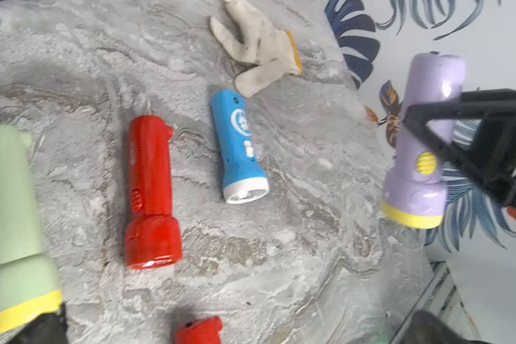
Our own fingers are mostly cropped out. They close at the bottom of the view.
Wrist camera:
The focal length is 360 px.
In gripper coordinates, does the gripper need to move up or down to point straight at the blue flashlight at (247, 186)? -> Down.
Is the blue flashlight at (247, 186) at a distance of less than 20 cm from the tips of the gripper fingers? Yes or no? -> No.
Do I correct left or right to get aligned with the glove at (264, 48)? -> Right.
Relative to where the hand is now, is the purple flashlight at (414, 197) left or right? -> Right.
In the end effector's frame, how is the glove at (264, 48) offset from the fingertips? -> Right 3.8 cm, then down 4.2 cm, then forward 43.4 cm.
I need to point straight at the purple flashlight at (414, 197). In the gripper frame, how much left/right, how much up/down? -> Right 13.6 cm, then down 8.0 cm.
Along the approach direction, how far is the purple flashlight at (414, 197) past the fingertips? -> 16.3 cm.
